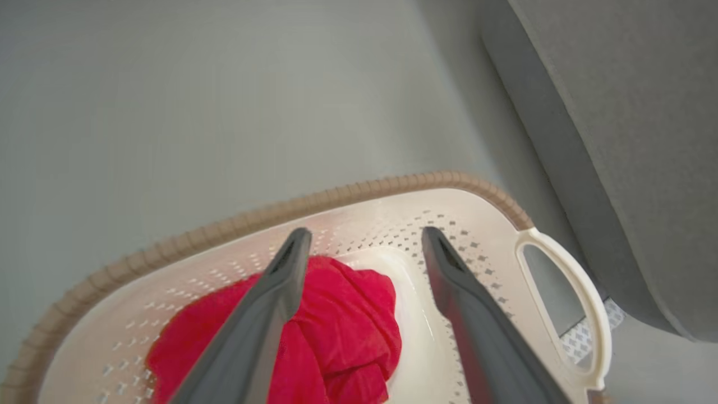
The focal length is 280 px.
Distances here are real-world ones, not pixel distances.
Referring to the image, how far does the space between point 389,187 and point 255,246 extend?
0.090 m

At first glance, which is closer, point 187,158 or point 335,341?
point 335,341

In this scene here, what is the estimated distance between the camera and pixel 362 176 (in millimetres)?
335

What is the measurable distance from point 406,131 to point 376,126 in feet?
0.152

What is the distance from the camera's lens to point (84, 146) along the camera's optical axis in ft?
0.828

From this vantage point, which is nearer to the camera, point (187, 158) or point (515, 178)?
point (187, 158)

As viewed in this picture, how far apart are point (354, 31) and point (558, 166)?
1.106ft

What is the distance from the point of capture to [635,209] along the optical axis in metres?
0.267

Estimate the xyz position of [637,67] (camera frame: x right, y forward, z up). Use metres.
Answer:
(0.257, 0.235, 0.136)

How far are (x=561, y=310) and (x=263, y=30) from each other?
1.829 ft

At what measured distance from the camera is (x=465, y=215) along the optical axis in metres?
0.207

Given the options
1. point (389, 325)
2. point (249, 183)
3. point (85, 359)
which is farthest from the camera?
point (249, 183)

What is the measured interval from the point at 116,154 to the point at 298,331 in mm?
250

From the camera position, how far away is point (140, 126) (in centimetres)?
27.3

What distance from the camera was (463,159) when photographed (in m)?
0.396

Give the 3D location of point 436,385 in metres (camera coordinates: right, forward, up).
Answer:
(0.080, 0.280, -0.179)

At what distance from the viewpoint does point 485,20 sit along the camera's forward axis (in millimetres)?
355

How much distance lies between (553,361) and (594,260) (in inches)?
8.53

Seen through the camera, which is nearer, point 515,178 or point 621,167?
point 621,167

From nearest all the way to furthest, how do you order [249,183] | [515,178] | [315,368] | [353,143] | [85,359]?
[85,359]
[315,368]
[249,183]
[353,143]
[515,178]

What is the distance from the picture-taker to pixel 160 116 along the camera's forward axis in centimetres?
28.2

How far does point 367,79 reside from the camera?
1.252 ft

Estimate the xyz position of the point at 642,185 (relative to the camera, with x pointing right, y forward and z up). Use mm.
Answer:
(281, 257, 29)
